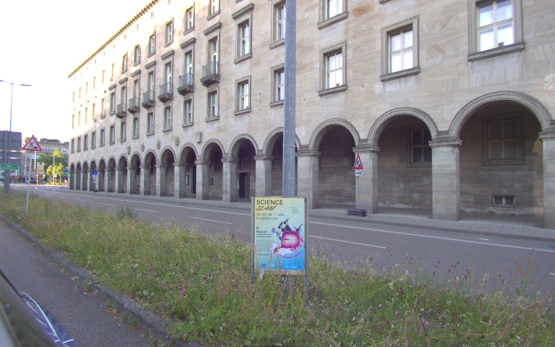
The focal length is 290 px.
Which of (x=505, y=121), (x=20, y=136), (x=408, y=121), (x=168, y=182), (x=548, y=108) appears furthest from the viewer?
(x=168, y=182)

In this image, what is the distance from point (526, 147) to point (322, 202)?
1123 cm

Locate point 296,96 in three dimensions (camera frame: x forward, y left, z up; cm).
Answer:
(365, -29, 93)

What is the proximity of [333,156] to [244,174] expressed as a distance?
9.54 metres

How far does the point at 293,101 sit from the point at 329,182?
16829 millimetres

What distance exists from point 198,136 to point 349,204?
1354 cm

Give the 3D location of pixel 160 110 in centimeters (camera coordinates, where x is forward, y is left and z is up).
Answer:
(2927, 1143, 611)

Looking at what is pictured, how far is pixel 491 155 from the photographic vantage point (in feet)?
46.7

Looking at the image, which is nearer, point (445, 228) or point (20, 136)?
point (445, 228)

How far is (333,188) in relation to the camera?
19768mm

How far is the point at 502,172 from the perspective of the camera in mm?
13701

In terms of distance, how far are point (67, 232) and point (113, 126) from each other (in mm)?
36296

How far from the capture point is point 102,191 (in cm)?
4138

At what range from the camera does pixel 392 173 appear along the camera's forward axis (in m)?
17.1

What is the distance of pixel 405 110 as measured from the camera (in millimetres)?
13377

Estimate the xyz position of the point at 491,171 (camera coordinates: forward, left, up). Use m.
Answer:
(13.97, -10.58, 0.07)

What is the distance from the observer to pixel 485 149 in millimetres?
14146

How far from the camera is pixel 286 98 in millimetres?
3648

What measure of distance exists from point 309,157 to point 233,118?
25.0 ft

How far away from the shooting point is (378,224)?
12274mm

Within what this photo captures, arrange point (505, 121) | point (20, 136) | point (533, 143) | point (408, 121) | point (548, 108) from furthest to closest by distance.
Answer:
point (20, 136), point (408, 121), point (505, 121), point (533, 143), point (548, 108)

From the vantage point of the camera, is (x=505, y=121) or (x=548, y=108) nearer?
(x=548, y=108)
